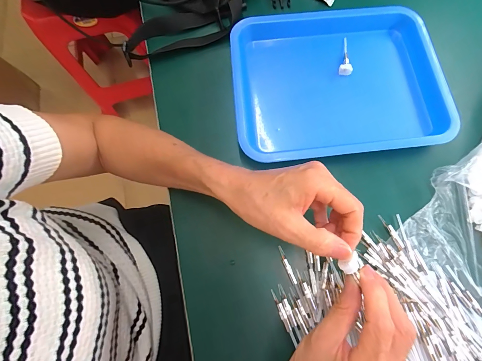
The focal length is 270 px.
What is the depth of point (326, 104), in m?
0.362
